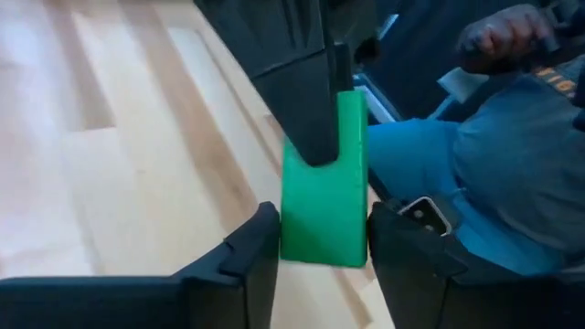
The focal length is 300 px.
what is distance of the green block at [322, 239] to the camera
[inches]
roughly 3.8 inches

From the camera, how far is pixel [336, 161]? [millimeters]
roughly 100 millimeters

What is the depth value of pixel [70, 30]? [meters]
roughly 0.299 meters

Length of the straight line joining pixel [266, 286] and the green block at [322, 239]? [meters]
roughly 0.027 meters

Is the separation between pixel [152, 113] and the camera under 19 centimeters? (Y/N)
N

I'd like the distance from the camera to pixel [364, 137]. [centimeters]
roughly 9.9 centimeters

